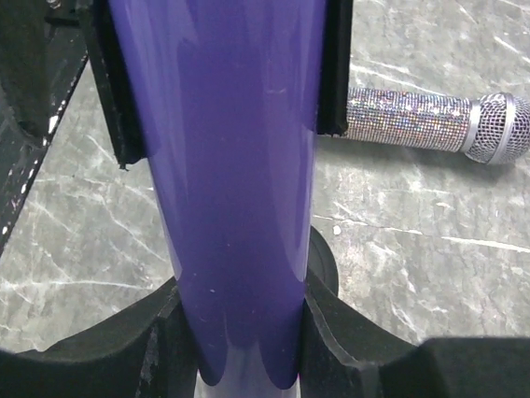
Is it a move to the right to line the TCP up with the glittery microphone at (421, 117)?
Yes.
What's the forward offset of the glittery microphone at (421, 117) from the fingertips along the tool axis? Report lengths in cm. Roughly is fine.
16 cm in the pointing direction.
